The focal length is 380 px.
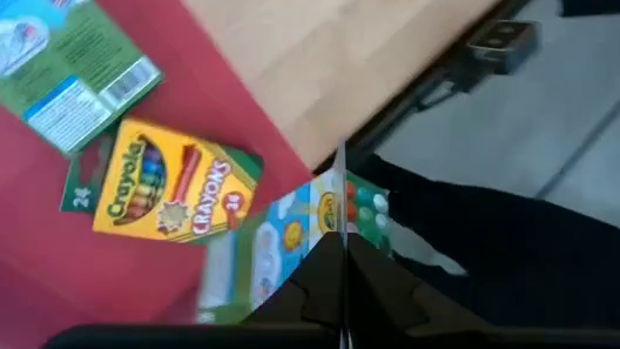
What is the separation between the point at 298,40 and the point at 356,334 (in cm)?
25.5

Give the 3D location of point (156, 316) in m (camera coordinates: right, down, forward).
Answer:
(-0.122, 0.113, 0.297)

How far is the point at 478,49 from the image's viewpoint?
365mm

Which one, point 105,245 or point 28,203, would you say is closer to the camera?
point 28,203

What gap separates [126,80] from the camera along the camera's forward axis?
0.211 metres

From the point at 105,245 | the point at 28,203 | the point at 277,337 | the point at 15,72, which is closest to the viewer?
the point at 277,337

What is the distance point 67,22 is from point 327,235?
0.595 feet

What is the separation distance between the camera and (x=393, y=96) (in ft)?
1.187

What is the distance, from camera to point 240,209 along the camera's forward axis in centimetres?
28.5

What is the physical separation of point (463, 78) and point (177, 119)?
0.264 metres

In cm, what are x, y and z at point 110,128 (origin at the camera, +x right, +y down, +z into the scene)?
(-12.2, -2.8, 23.0)

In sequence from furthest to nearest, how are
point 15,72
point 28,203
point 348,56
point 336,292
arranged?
point 348,56
point 28,203
point 15,72
point 336,292

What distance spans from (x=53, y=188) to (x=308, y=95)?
195 mm

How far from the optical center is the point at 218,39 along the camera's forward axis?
26.7 cm

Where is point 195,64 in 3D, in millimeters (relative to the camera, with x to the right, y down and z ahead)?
(-79, -76, 263)

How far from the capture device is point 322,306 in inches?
2.49

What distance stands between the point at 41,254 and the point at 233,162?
140 millimetres

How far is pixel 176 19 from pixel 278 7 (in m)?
0.075

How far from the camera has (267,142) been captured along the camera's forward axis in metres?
0.309

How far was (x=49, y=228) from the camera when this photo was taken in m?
0.244

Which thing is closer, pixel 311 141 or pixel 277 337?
pixel 277 337

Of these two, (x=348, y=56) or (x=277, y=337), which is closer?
(x=277, y=337)

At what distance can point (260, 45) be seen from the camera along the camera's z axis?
0.283 m
